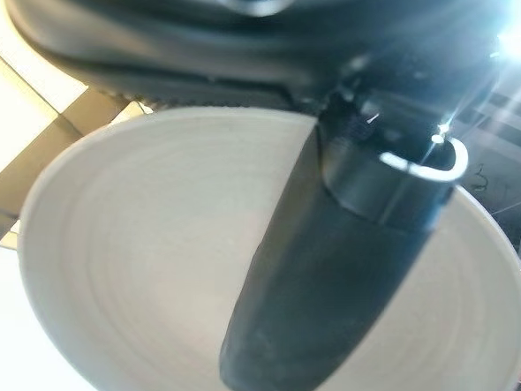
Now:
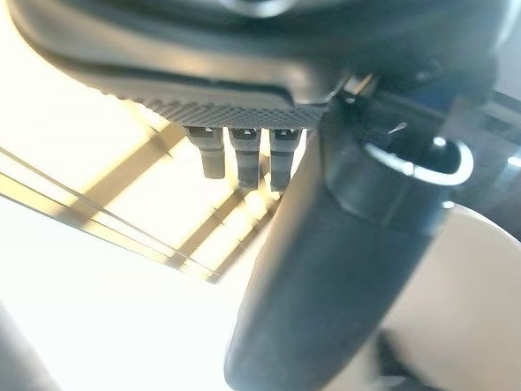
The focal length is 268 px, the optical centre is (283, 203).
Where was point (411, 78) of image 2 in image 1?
on the gripper
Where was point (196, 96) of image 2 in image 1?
on the gripper
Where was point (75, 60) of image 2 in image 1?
on the gripper
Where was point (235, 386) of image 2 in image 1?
on the gripper
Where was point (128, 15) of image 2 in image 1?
on the gripper
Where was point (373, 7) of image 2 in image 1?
on the gripper
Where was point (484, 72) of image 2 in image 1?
on the gripper
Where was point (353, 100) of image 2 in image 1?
on the gripper
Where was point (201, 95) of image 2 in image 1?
on the gripper
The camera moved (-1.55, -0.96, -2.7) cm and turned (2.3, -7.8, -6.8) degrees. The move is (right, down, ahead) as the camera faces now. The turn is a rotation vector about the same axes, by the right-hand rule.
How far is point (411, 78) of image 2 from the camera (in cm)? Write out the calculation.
Match in image 1: it moves with the camera, so can't triangulate
Depth by eye ≈ 5.2 cm
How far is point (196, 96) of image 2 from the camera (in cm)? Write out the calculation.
Match in image 1: it moves with the camera, so can't triangulate
Depth by eye ≈ 6.4 cm
